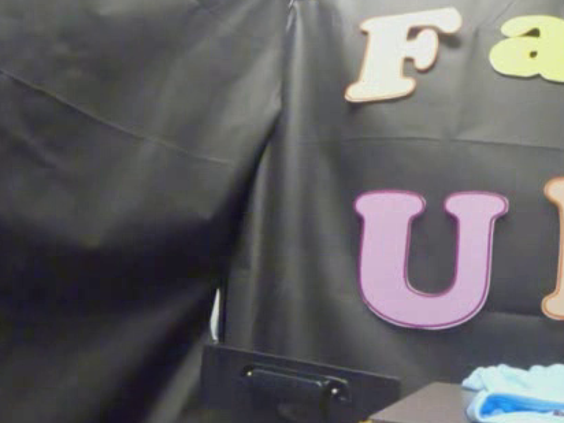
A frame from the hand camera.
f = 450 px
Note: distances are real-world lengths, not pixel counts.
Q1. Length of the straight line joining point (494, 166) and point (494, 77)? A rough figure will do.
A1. 26 centimeters.

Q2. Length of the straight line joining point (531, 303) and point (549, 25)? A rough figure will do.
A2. 78 centimeters.

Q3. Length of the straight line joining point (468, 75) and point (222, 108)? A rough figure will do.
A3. 55 centimeters.

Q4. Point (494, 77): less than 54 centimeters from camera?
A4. No.

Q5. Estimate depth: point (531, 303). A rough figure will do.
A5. 68 centimeters.

